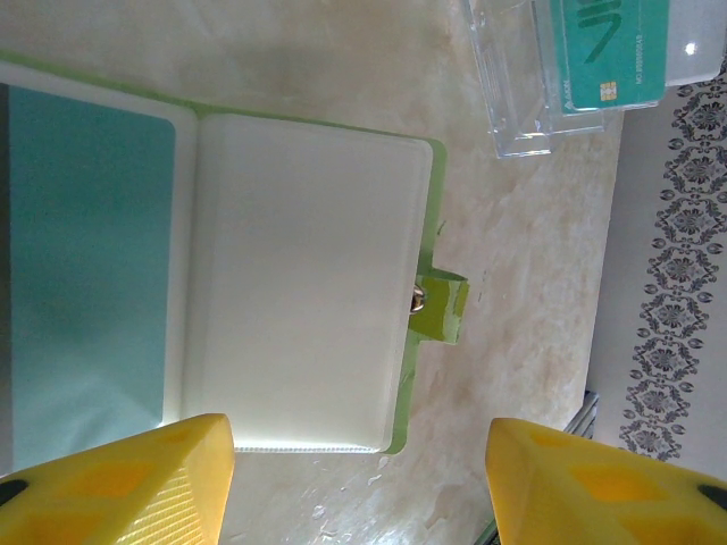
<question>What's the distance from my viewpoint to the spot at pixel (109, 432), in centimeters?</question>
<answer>The spot at pixel (109, 432) sits about 11.6 cm away.</answer>
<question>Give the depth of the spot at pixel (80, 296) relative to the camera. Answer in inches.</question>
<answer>It's roughly 4.2 in from the lens.</answer>
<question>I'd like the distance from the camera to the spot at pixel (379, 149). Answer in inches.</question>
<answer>I'd say 5.1 in.</answer>
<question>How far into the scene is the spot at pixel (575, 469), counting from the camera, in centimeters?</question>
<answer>The spot at pixel (575, 469) sits about 6.9 cm away.</answer>
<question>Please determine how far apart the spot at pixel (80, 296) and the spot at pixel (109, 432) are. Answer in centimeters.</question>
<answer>Straight line: 3.7 cm.</answer>
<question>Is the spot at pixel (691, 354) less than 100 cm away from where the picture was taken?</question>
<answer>yes</answer>
